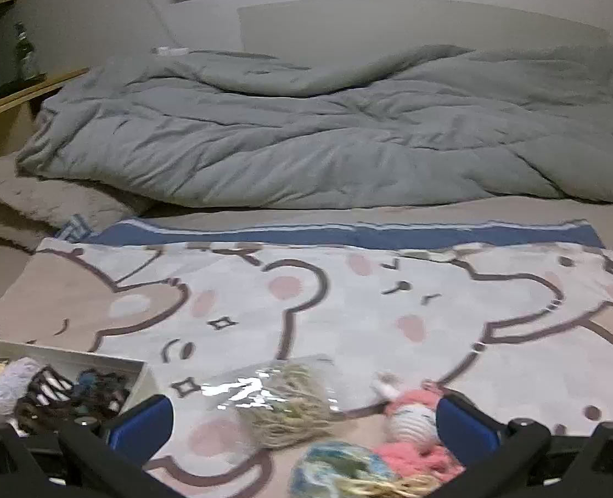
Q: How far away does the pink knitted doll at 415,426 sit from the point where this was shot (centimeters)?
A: 28.3 centimeters.
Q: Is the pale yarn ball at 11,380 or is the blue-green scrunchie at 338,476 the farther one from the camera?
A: The pale yarn ball.
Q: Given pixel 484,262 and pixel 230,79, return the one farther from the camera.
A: Pixel 230,79.
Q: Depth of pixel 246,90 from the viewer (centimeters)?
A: 95.5 centimeters.
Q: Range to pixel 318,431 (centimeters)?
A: 32.4 centimeters.
